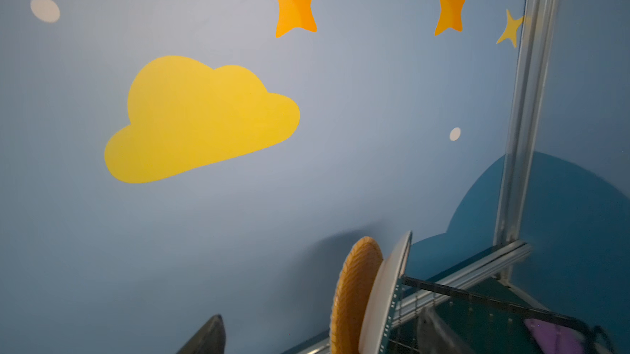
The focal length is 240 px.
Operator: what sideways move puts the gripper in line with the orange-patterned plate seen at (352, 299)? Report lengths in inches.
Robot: right 1.6 in
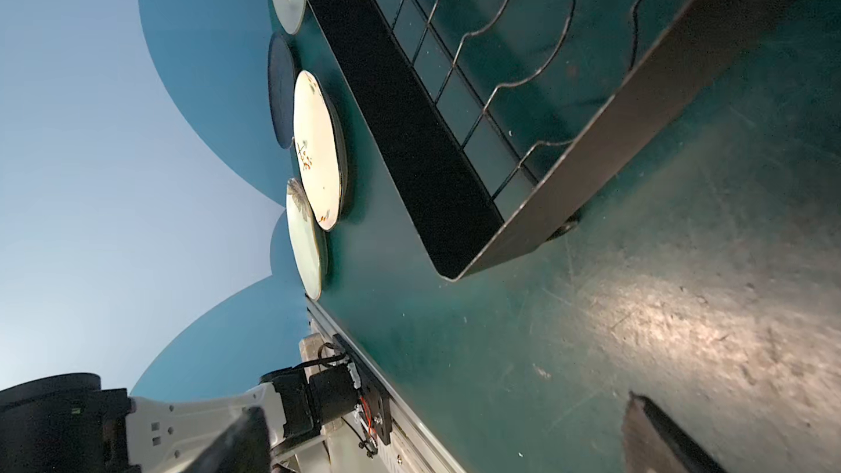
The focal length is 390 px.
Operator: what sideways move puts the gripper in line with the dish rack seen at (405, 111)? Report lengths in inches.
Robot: left 0.6 in
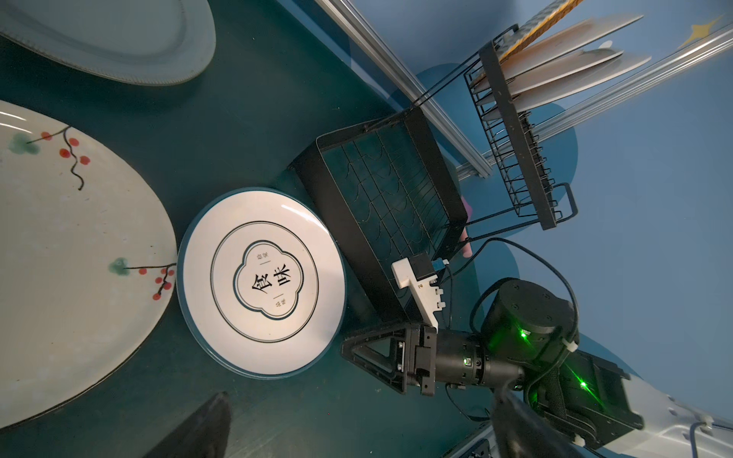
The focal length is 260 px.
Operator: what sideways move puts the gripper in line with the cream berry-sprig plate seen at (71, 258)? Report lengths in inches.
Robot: left 8.3 in
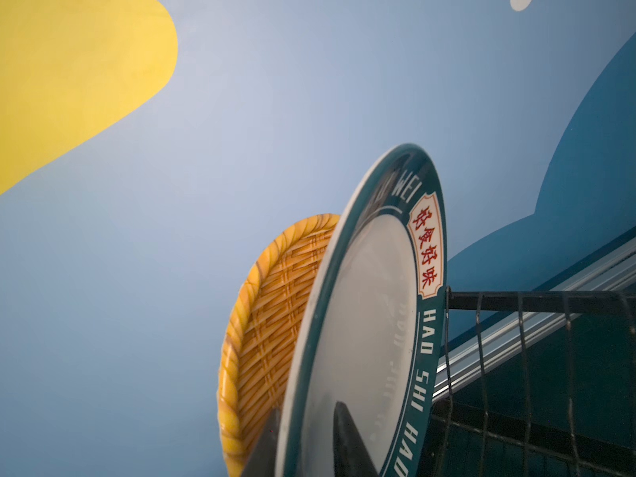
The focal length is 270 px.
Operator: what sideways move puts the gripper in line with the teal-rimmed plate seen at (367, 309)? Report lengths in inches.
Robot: right 1.3 in
